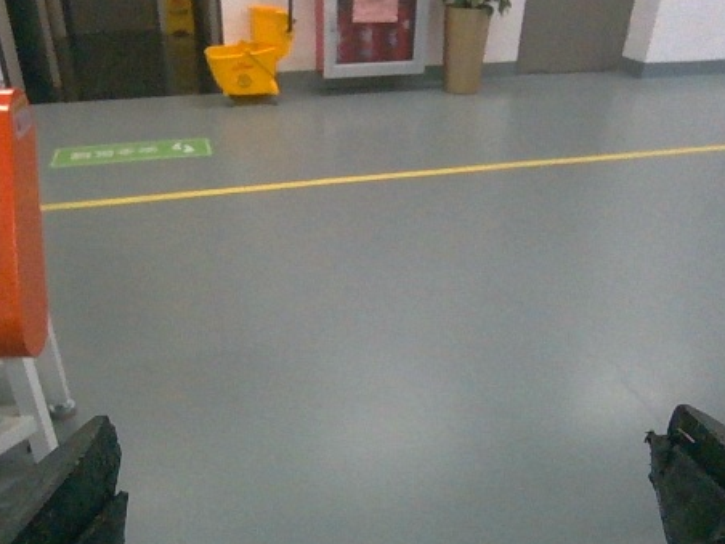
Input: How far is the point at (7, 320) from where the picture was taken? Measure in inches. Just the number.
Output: 38.8
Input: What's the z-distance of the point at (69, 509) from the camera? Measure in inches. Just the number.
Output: 3.2
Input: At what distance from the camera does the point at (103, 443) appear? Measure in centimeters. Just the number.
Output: 9.4
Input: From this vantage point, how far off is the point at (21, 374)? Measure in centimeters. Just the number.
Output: 122.4
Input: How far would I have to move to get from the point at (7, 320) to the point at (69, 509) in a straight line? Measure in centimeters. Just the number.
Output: 104.4
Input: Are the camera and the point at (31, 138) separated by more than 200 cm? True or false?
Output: false
